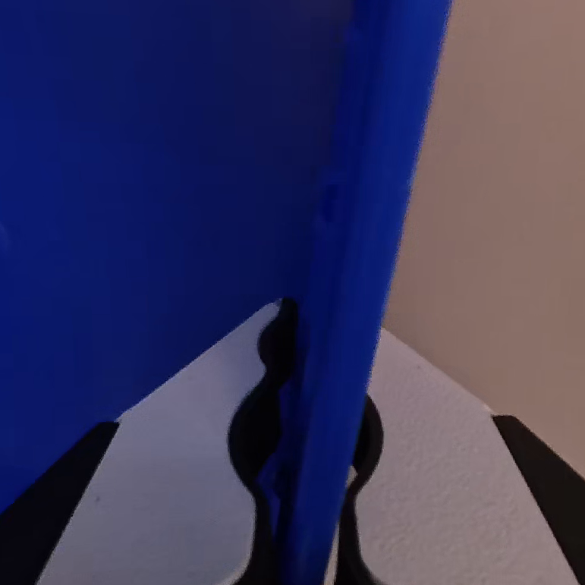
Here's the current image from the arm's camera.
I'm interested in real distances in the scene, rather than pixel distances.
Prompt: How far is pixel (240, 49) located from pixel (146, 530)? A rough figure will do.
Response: 11 cm

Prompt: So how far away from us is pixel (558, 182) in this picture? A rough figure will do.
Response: 15 cm

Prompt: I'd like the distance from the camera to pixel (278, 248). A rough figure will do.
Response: 16 cm

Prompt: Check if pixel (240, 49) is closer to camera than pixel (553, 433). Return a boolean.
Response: true

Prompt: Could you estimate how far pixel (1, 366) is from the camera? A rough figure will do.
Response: 19 cm

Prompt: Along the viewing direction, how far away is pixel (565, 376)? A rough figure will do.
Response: 17 cm

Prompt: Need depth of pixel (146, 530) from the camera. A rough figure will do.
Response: 8 cm

